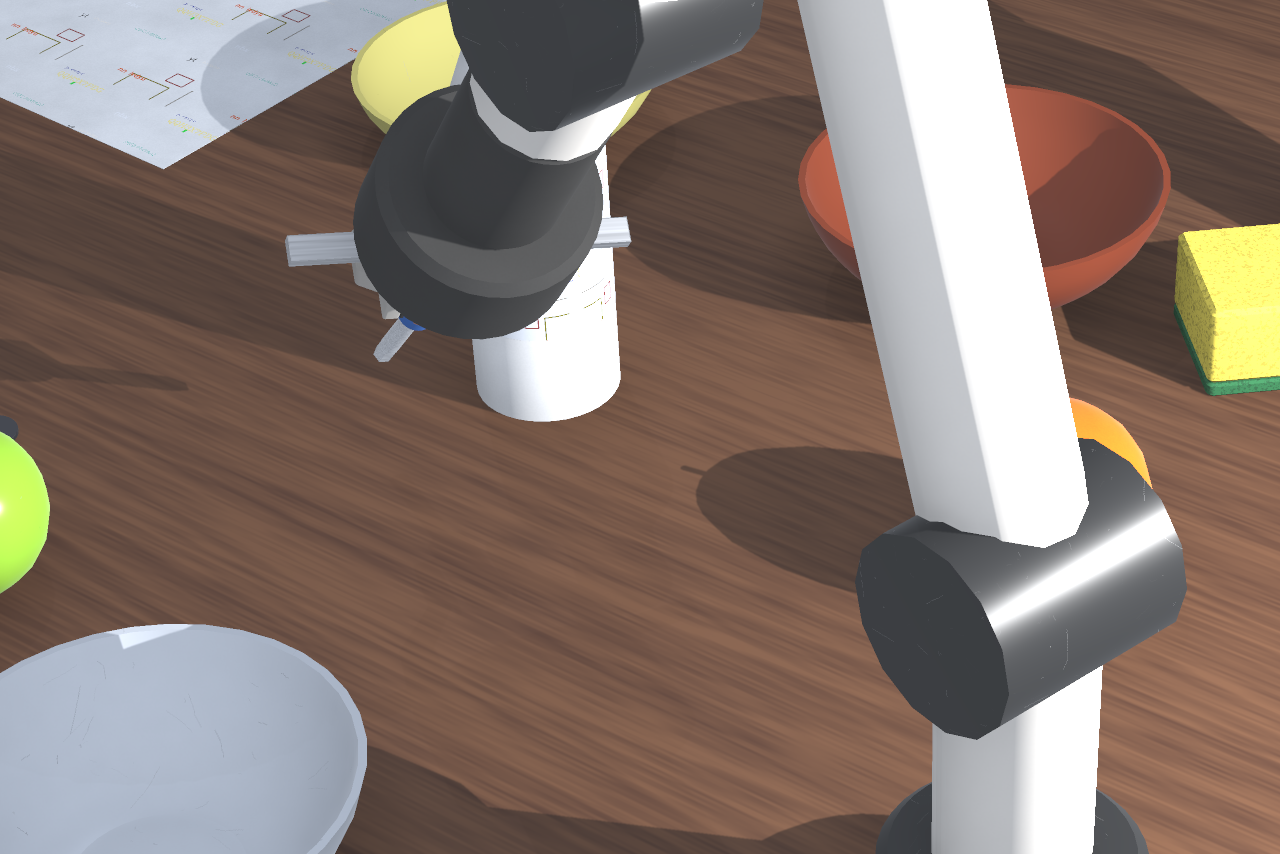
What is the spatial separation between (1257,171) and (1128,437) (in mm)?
300

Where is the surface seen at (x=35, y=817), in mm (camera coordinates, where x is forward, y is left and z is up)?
(1044, 208, -134)

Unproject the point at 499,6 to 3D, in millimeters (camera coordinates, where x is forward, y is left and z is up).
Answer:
(911, 42, 126)

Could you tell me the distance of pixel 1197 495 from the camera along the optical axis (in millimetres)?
1177

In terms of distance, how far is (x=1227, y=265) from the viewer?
4.044ft

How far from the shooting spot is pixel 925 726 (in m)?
1.08

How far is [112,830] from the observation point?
1.05m

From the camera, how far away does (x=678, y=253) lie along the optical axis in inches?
52.62

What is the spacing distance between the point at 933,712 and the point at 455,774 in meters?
0.22

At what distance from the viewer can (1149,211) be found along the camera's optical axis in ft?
4.20

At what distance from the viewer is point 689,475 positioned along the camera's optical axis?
1.20 meters

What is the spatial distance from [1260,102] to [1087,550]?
587mm

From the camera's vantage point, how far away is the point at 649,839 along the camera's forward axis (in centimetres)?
103.7

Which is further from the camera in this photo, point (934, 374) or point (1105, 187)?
point (1105, 187)

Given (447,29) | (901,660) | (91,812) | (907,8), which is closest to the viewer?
(907,8)

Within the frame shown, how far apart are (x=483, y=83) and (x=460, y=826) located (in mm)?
268

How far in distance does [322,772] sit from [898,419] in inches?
10.46

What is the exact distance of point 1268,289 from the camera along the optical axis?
3.993 feet

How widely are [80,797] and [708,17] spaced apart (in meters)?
0.36

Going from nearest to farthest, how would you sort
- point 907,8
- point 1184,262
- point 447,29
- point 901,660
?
point 907,8
point 901,660
point 1184,262
point 447,29

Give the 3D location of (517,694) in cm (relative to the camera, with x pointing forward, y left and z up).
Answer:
(110.2, 4.5, -9.7)

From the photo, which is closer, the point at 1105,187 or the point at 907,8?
the point at 907,8
